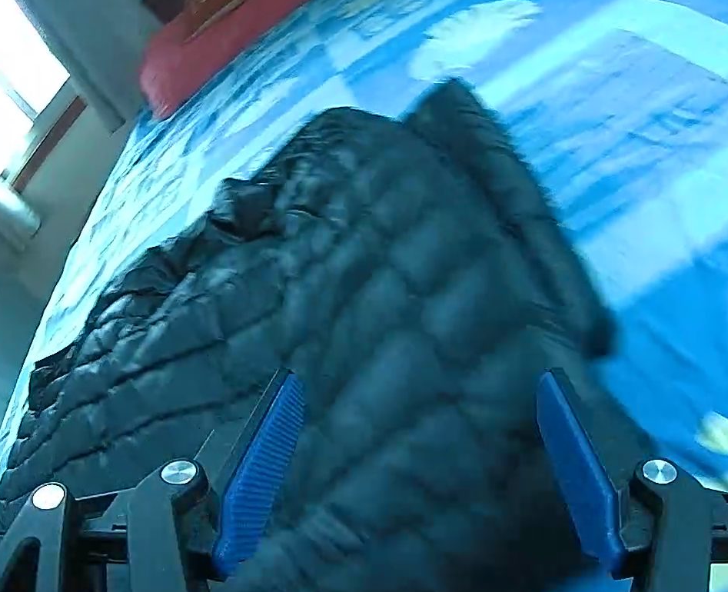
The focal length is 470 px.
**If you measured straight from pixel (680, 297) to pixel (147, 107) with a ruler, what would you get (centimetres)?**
about 184.4 centimetres

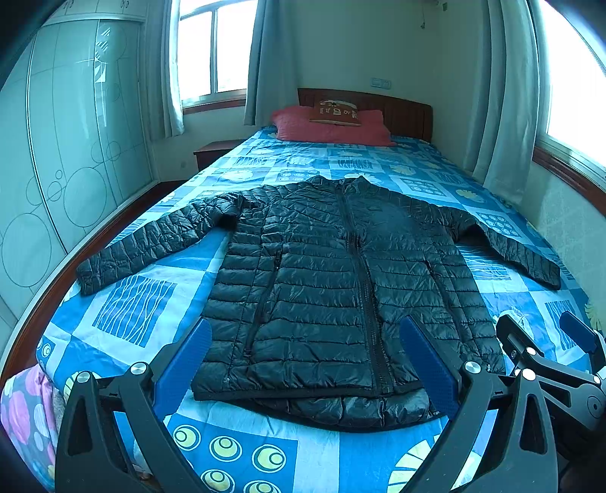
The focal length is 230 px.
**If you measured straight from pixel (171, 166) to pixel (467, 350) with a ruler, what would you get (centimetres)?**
about 266.9 centimetres

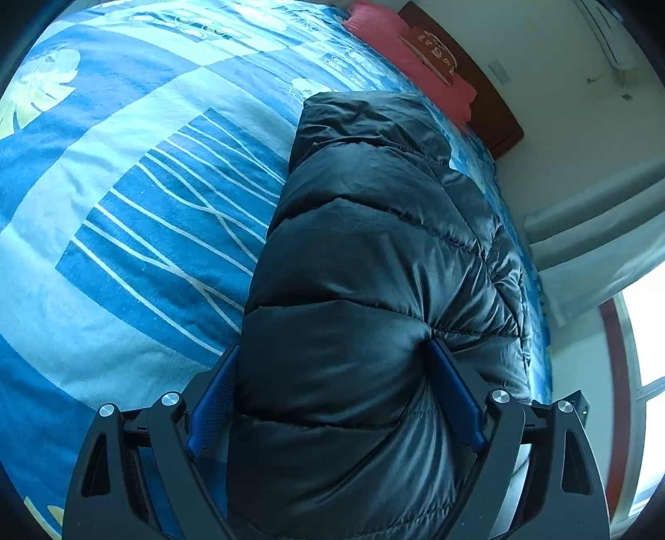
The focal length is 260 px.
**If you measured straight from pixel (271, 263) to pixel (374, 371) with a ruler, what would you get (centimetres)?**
about 5.8 centimetres

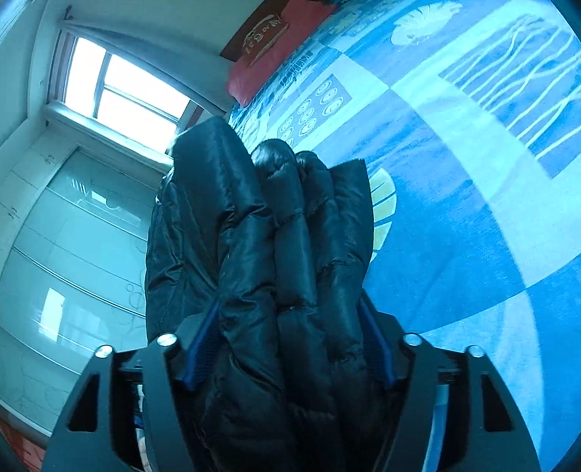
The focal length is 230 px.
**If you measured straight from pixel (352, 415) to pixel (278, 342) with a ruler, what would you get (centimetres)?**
about 4.3 centimetres

